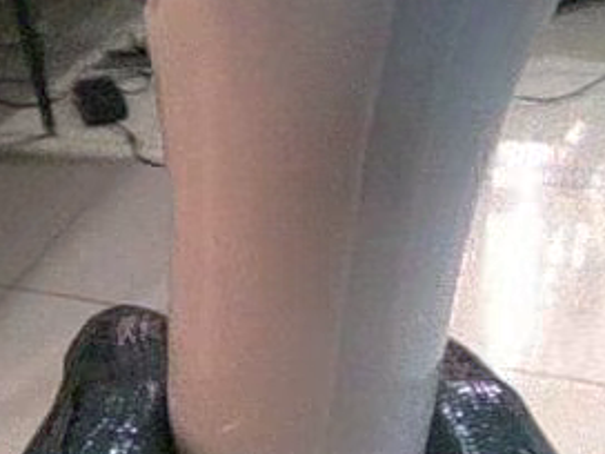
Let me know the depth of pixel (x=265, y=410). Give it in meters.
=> 0.062 metres
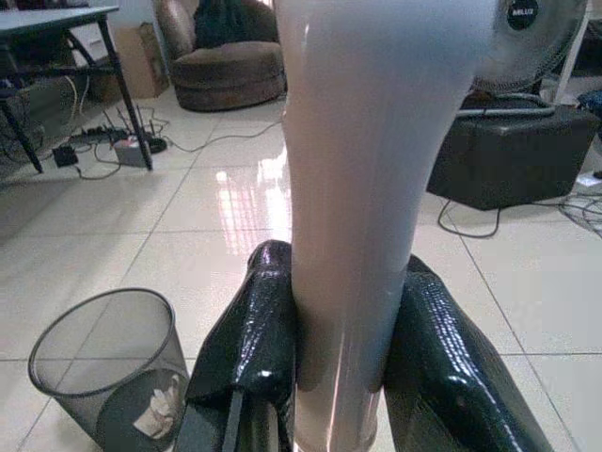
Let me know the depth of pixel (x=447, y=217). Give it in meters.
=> 1.248 metres
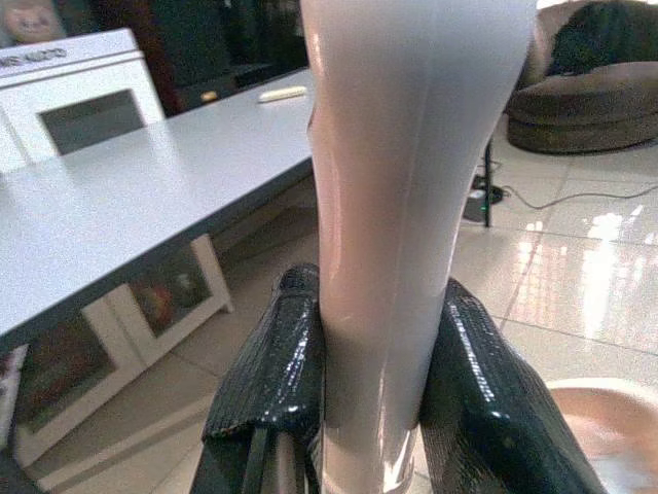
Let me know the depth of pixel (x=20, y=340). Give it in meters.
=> 0.336 metres
